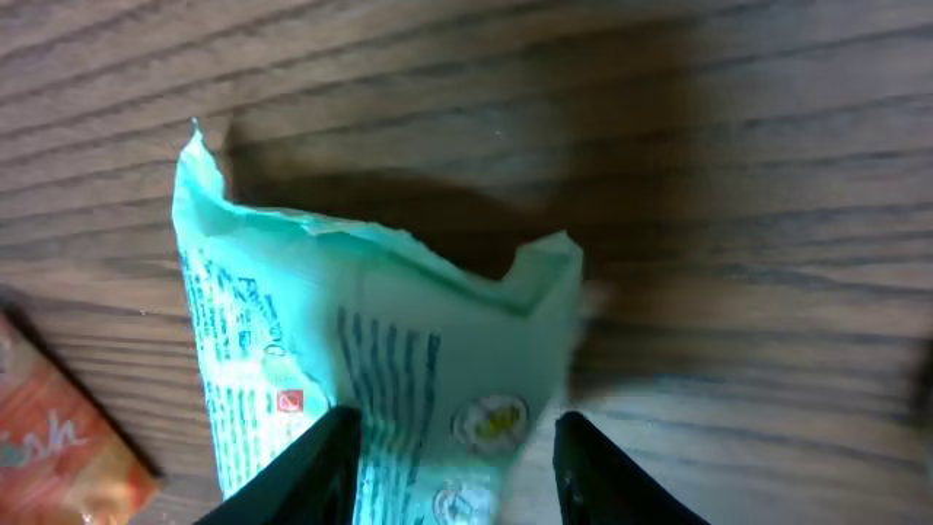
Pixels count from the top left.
Before grasping the teal packet, what lateral and vertical alignment move is needed (inches)? Count left and down as positive.
Answer: (0.6, -0.7)
